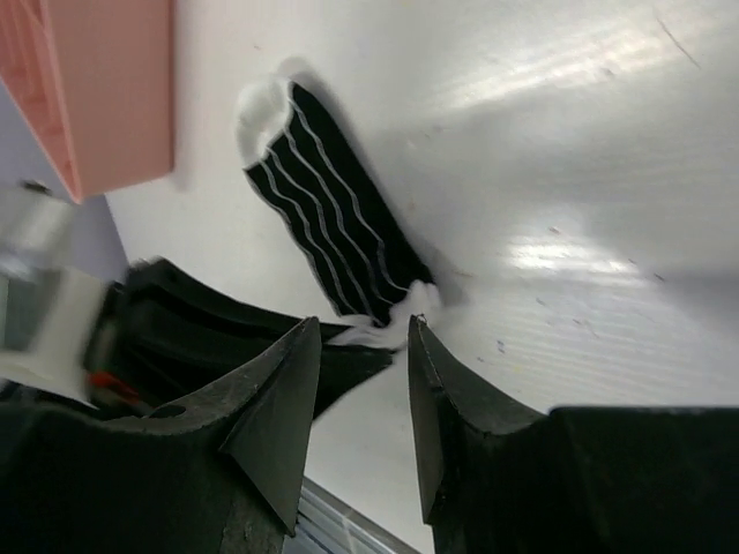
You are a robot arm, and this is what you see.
remaining fingertip advance to the pink tray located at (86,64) (centimetres):
22.9
the black-and-white striped sock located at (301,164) horizontal side vs hand:
left
fingertip-to-pink tray lateral offset (centimetres):
20.0 left
the black-and-white striped sock depth from viewpoint (centimetres):
25.6
